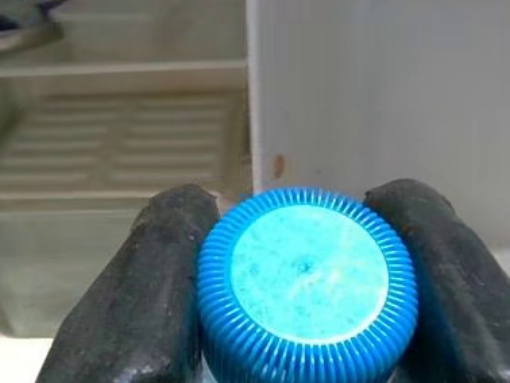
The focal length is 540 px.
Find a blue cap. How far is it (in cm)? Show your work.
Location: (306, 286)
Edges: (199, 308), (416, 308)
Apparent span = 416 − 199 = 217 px
True span ≈ 2.8 cm
Distance = focal length × true span / apparent span = 540 × 2.8 / 217 = 7.0 cm
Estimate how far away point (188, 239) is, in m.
0.077
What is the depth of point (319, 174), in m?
0.362
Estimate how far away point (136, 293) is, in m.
0.066
